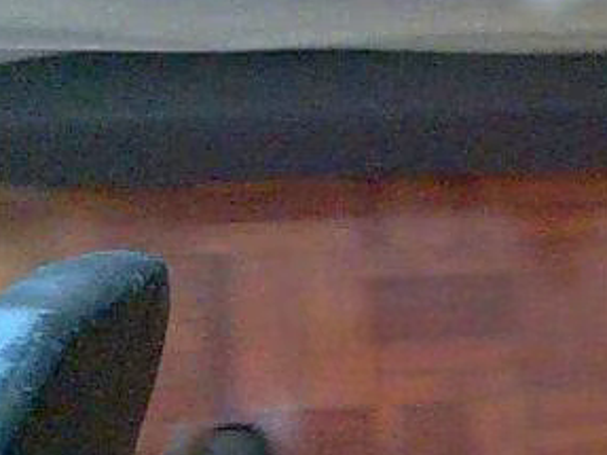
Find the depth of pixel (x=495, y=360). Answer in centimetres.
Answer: 68.9 centimetres
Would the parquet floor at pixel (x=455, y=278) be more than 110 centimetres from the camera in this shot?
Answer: no
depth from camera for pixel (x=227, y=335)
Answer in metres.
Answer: 0.701 metres
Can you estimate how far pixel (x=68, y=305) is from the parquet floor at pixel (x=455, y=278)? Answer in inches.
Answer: 25.0 inches
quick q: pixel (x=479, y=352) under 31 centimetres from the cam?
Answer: no
